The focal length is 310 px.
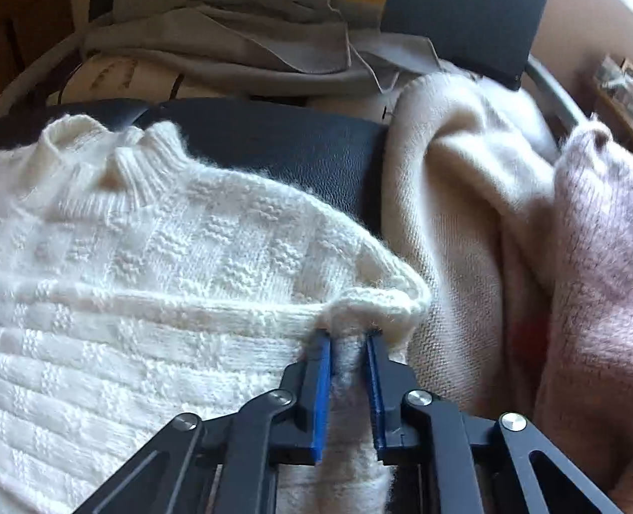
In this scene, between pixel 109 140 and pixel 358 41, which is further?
pixel 358 41

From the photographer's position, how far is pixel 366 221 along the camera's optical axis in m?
0.17

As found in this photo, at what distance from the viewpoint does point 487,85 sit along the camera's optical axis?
44.7 cm

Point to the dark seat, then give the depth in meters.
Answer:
[275,151], 0.193 meters

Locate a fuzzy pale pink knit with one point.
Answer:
(632,276)

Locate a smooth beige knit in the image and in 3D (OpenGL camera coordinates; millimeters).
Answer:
[452, 185], at (75, 40, -157)

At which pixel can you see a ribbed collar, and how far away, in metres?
(145, 161), 0.148 metres

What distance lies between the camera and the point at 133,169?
145 mm

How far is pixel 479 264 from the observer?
0.14 metres

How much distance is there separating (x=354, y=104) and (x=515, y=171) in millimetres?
324

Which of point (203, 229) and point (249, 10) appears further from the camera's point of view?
point (249, 10)

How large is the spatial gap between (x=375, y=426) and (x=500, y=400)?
0.251 feet

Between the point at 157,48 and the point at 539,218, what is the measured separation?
62.6cm

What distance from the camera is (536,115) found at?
0.44 m

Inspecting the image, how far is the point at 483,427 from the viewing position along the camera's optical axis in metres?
0.06

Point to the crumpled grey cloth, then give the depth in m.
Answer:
[256,40], 0.419 m

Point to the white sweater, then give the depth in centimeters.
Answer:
(121, 266), 12.4 centimeters

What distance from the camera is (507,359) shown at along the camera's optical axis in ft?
0.38

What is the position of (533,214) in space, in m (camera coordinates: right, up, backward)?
(0.111, 0.022, -0.129)

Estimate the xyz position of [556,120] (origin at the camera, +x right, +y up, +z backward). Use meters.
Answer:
(0.472, 0.276, -0.428)

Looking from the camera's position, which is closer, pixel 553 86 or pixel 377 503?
pixel 377 503

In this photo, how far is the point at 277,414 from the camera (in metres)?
0.07

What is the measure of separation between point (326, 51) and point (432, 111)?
0.37m
